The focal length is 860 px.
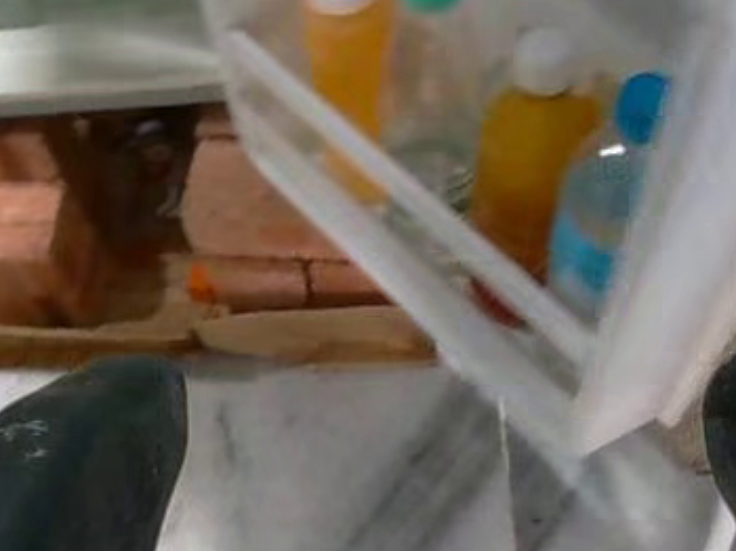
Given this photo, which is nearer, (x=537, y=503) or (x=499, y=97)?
(x=499, y=97)

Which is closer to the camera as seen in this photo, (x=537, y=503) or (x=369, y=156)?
(x=369, y=156)

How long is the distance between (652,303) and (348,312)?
458 millimetres

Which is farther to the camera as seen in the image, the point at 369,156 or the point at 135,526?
the point at 369,156

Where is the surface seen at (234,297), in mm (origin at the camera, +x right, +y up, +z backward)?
(-127, -22, -826)

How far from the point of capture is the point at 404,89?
499mm

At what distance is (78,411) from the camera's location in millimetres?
76

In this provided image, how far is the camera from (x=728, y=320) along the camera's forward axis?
43.4cm

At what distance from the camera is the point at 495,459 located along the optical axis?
0.80m

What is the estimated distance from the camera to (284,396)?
0.85 meters

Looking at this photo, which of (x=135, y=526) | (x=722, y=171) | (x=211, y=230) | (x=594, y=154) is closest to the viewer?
(x=135, y=526)

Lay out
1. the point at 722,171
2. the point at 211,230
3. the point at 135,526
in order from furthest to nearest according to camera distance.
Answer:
the point at 211,230, the point at 722,171, the point at 135,526

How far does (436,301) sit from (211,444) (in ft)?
1.26

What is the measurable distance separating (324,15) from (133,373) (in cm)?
44.7

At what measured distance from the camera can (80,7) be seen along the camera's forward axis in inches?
32.69

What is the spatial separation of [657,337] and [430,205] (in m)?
0.15

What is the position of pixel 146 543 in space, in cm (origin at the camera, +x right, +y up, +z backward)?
(-2.3, -2.8, -8.8)

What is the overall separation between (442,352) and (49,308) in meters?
0.40

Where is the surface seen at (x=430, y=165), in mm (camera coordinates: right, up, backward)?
(36, 64, -508)

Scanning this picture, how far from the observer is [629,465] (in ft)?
2.57

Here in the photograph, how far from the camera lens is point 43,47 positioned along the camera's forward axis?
0.82 metres

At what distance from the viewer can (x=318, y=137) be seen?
564 millimetres

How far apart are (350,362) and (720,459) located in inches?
30.42
